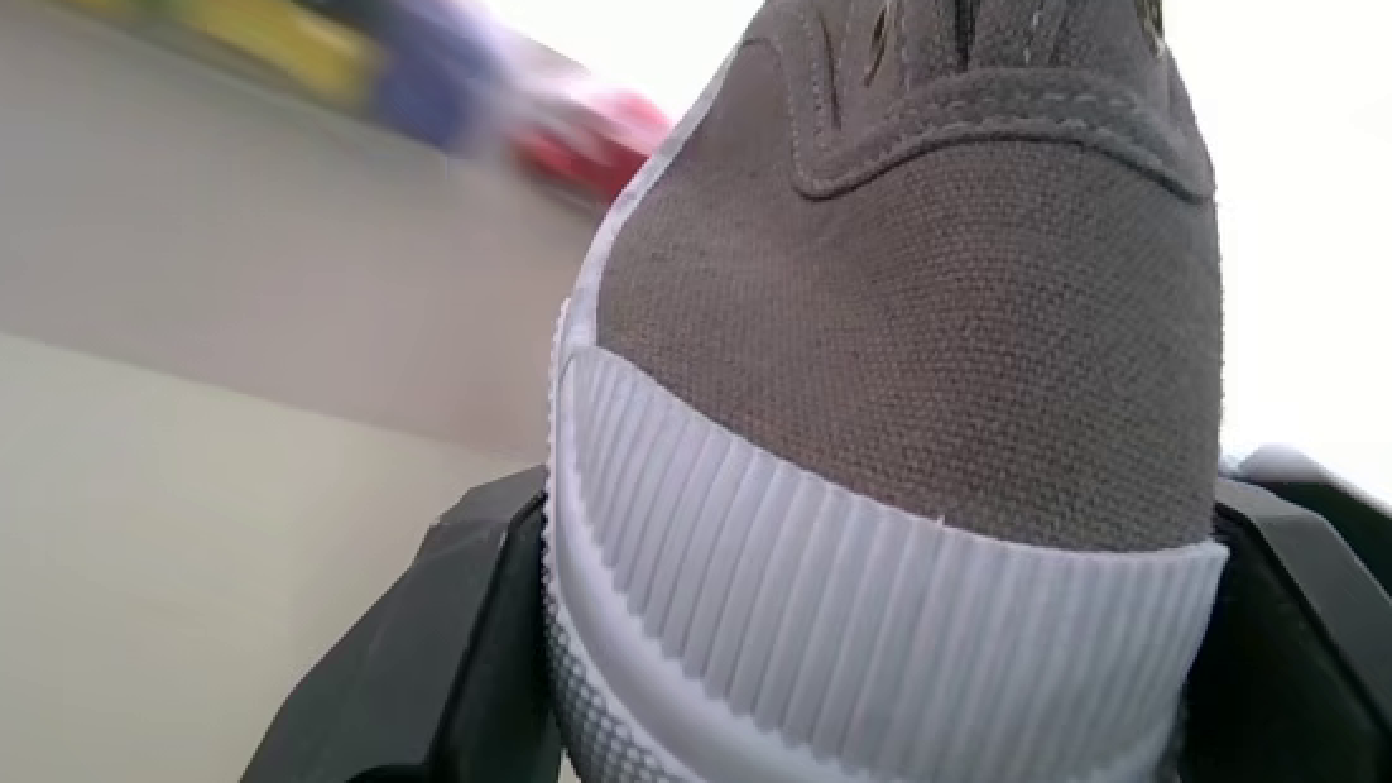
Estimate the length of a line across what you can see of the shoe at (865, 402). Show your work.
Actual span ~ 5.1 cm
Endpoints: (552, 402), (1218, 402)
Span in the image = 1218 - 552 = 666 px
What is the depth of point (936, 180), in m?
0.071
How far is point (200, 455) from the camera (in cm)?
24.2
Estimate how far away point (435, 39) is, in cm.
38.8
